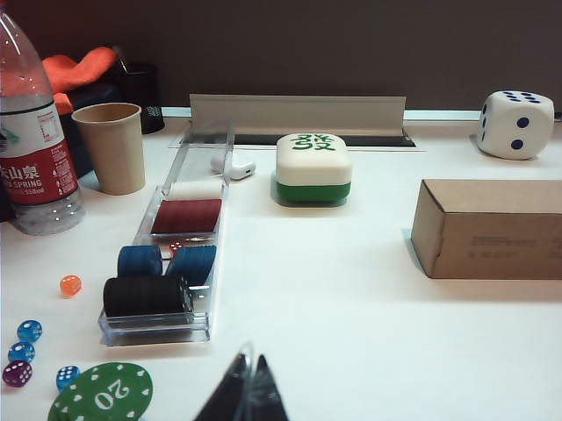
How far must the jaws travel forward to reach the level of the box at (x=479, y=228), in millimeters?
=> Approximately 215mm
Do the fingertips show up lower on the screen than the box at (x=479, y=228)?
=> Yes
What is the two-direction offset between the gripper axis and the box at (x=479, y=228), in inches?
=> Right: 6.4in and down: 3.6in
